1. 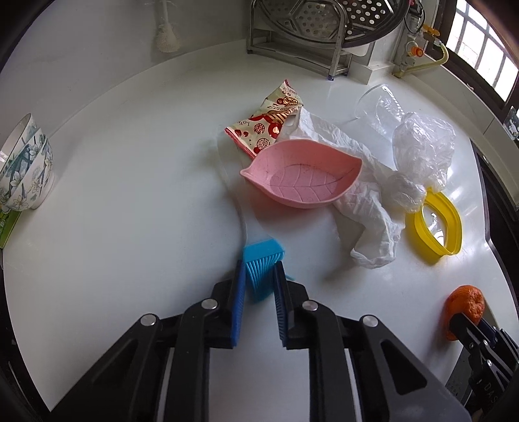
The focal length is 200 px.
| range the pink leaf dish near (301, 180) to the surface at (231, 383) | 16.2 cm |
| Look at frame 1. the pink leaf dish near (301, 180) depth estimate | 16.2 cm |
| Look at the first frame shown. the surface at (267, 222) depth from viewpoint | 14.8 cm |
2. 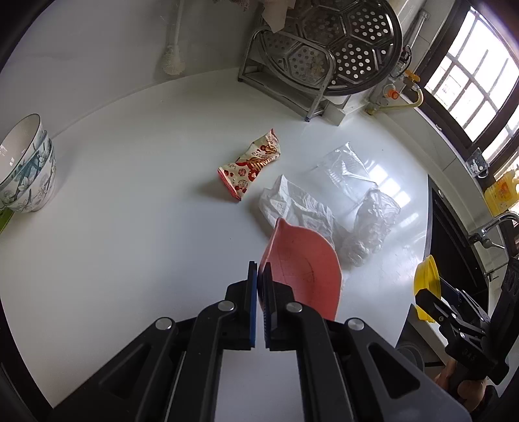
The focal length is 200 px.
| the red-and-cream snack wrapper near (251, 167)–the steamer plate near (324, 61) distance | 27.9 cm |
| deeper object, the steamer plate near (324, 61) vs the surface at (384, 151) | The surface at (384, 151) |
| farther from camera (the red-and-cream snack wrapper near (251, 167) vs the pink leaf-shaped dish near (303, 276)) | The red-and-cream snack wrapper |
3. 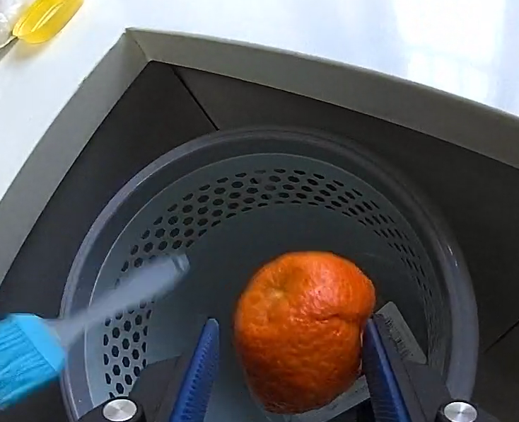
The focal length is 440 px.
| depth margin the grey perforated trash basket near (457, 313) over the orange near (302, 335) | 9.3 cm |
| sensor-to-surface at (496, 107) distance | 16.3 cm |
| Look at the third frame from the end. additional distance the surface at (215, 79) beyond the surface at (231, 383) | 17.4 cm |
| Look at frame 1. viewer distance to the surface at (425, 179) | 12.7 cm |
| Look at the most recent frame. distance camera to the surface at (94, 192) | 32.5 cm |
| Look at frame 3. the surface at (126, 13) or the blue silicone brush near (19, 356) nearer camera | The blue silicone brush near (19, 356) |
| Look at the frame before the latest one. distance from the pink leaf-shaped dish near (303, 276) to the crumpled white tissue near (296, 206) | 11.8 cm |
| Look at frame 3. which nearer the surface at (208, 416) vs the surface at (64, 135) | The surface at (64, 135) |
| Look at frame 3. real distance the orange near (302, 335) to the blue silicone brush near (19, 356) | 9.6 cm |
